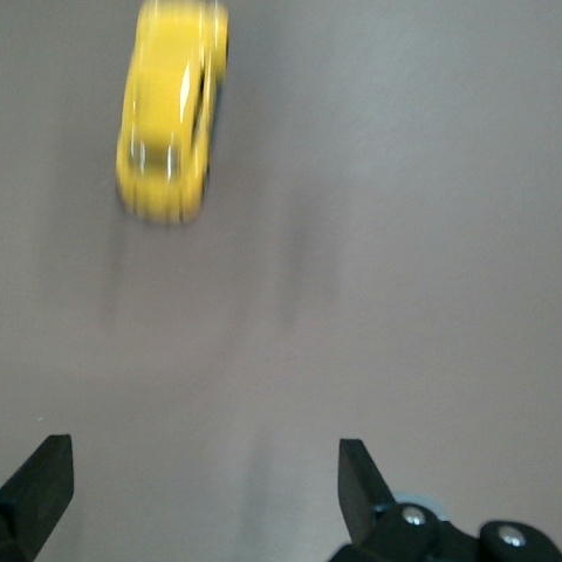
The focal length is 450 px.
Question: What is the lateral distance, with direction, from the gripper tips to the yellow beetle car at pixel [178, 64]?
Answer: 1.5 cm left or so.

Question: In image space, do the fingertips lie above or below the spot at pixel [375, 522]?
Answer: The fingertips appear above the spot at pixel [375, 522] in the image.

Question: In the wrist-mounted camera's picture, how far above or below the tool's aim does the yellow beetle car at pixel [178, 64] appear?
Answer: Shift 14.9 cm up to line up.

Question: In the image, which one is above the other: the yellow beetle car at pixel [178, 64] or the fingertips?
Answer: The yellow beetle car at pixel [178, 64] appears above the fingertips in the image.

